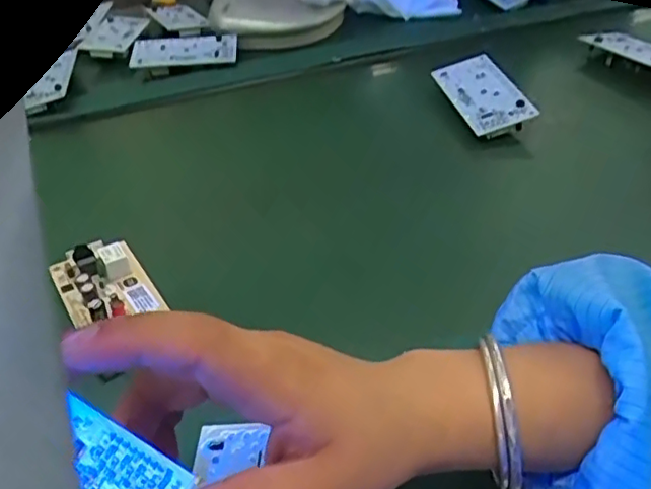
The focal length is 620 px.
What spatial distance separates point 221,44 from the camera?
669 millimetres

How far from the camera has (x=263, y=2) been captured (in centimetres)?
70.4

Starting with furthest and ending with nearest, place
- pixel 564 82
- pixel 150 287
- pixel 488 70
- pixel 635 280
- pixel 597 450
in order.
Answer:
pixel 564 82, pixel 488 70, pixel 150 287, pixel 635 280, pixel 597 450

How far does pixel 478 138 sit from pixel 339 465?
38.6 centimetres

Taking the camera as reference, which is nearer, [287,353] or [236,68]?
[287,353]

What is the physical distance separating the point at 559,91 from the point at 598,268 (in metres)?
0.43

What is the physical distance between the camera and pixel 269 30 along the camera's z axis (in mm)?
680

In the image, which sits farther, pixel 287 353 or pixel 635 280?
pixel 635 280

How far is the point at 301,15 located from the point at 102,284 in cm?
42.2

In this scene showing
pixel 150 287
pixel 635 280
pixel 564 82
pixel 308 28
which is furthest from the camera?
pixel 308 28

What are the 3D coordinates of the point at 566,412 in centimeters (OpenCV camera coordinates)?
(9.2, 6.4, 23.6)

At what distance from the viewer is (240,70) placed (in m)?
0.64

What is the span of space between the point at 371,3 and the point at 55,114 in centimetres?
37.1

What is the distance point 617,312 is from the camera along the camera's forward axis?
22.9cm

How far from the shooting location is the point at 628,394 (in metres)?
0.21

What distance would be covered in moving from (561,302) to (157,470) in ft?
0.55

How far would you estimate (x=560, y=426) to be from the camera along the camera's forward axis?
23.6 centimetres

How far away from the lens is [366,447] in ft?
0.64

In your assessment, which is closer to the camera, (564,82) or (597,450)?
(597,450)

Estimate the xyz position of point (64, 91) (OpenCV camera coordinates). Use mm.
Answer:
(-259, -151, 611)

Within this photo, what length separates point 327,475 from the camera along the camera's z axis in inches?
7.25

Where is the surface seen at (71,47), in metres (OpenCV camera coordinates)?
(-0.285, -0.221, 0.693)

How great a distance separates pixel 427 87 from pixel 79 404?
472 millimetres
